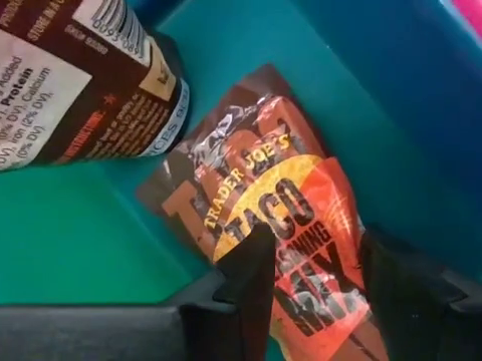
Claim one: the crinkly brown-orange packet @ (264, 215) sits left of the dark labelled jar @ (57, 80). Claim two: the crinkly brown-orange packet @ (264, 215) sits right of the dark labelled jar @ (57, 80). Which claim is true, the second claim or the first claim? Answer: the second claim
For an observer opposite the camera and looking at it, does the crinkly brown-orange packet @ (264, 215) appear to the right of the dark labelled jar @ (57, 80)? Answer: no
